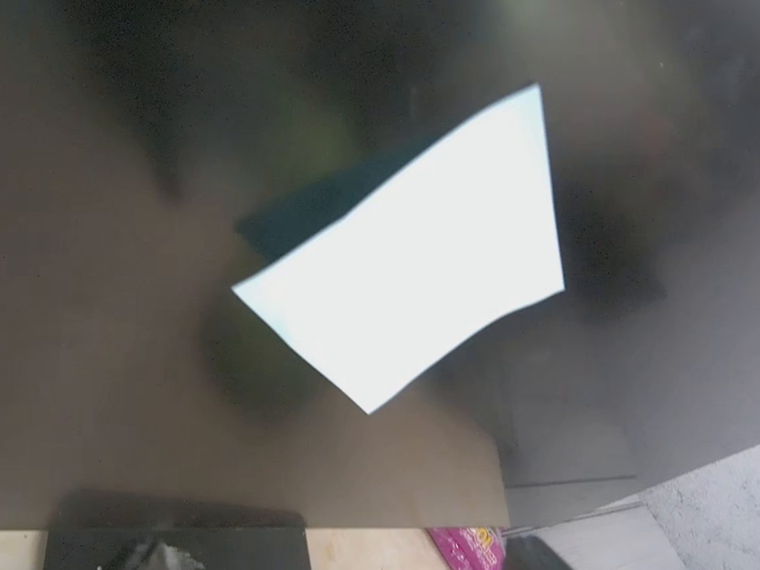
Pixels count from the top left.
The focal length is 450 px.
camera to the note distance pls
Around 125 millimeters.
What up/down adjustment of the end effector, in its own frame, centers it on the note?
Offset is 38 millimeters up.
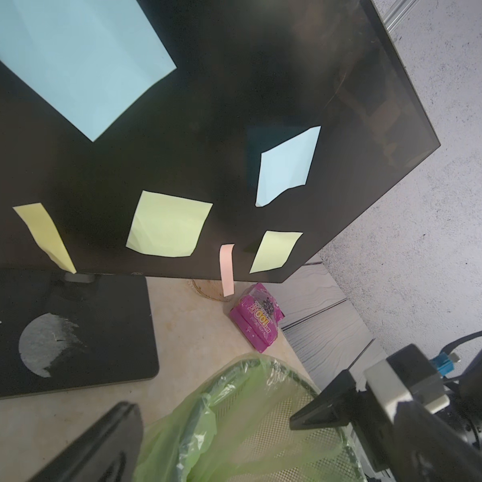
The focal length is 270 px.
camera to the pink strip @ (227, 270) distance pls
Around 397 millimeters.
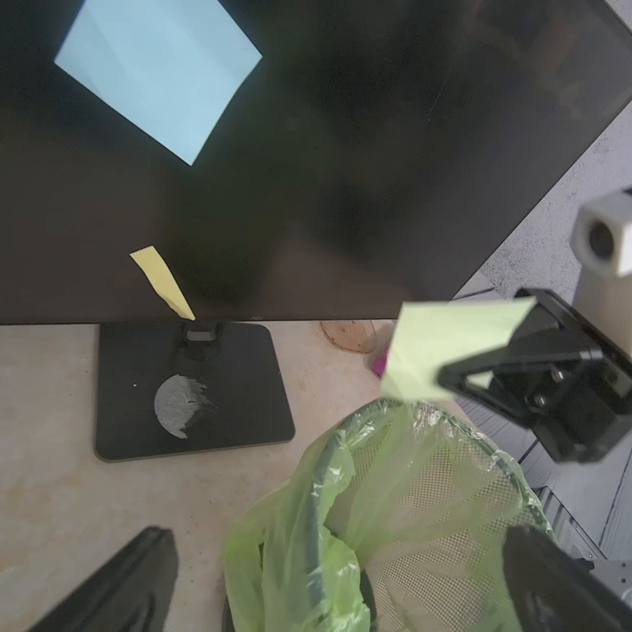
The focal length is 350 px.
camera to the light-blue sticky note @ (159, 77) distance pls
Around 201 millimeters.
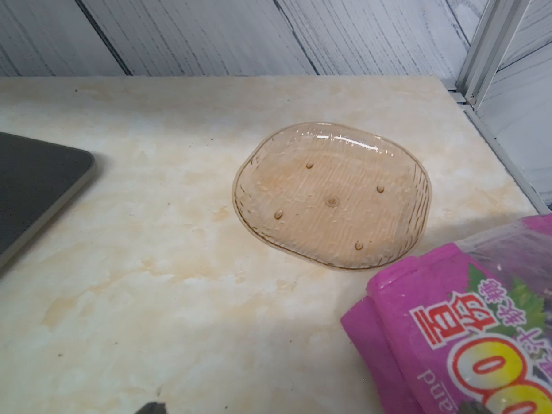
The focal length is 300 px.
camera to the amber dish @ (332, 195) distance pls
Around 232 millimeters.
